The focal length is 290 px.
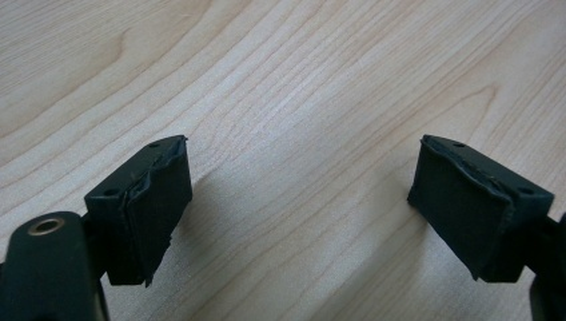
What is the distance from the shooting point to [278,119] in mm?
114

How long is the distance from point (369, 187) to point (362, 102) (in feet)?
0.12

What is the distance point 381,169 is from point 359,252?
0.03 metres

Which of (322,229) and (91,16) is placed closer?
(322,229)

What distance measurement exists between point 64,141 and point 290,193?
0.09 m

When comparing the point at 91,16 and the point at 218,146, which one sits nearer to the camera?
the point at 218,146

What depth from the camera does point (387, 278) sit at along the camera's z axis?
9.1 cm

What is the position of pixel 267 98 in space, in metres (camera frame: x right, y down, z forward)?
(-0.006, -0.025, 0.118)

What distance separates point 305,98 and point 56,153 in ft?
0.32

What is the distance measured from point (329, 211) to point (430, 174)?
3.5 cm

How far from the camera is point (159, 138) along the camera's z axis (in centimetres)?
11.0

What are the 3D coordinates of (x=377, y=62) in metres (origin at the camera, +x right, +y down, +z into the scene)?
(0.041, -0.043, 0.126)

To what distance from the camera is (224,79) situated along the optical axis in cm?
12.1

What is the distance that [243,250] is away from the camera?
94mm

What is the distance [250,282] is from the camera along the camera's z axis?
90mm

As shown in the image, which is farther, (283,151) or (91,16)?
(91,16)

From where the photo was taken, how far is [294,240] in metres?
0.10

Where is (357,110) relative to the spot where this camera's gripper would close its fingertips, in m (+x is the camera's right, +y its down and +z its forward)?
(0.020, -0.022, 0.004)

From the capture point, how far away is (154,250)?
0.232ft

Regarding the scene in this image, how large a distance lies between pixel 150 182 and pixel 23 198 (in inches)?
2.66

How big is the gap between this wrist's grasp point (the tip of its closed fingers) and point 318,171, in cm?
0.7

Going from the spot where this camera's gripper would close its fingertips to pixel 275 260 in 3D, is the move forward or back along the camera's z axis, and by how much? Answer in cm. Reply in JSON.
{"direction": "back", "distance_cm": 1.9}

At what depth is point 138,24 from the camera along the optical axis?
0.440ft

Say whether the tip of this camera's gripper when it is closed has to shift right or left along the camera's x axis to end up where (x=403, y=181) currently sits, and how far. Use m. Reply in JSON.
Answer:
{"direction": "right", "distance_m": 0.033}

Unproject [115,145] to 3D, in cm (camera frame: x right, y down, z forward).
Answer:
(-6.3, -0.6, 10.9)
